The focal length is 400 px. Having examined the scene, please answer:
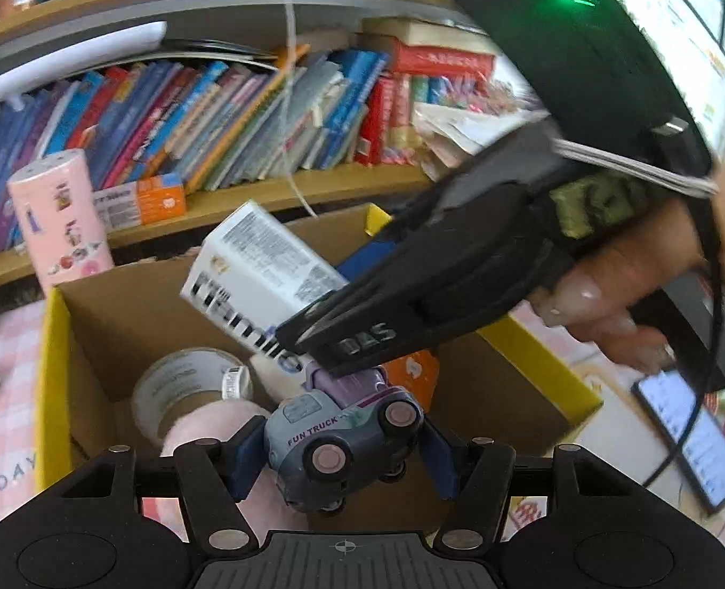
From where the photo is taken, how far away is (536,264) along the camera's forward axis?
3.55 inches

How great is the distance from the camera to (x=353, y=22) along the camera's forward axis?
0.552m

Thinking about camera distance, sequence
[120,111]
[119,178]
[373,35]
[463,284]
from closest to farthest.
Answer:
[463,284]
[120,111]
[119,178]
[373,35]

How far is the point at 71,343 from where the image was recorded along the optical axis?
19.5 centimetres

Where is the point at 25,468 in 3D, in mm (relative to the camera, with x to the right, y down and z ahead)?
(-257, 126, 200)

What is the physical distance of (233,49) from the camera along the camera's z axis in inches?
16.18

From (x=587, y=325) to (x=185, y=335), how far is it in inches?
9.67

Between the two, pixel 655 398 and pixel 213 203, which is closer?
pixel 655 398

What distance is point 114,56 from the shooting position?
315 millimetres

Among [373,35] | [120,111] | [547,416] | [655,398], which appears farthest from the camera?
[373,35]

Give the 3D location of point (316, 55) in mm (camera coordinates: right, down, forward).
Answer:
(-58, -320, 459)

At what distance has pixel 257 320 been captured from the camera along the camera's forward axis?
0.644 ft

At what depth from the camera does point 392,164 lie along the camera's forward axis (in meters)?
0.606

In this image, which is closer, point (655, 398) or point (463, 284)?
point (463, 284)

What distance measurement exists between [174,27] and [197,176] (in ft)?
0.786

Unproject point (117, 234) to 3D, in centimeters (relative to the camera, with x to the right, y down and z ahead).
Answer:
(-28.1, -7.5, 39.5)

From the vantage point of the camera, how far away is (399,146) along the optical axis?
0.607m

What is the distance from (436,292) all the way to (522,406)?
0.136 m

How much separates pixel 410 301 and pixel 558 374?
0.120m

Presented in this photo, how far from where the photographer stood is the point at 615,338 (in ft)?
0.400

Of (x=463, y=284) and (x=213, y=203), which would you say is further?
(x=213, y=203)

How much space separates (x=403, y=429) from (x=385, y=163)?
55.1 cm

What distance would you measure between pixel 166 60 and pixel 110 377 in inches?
14.41
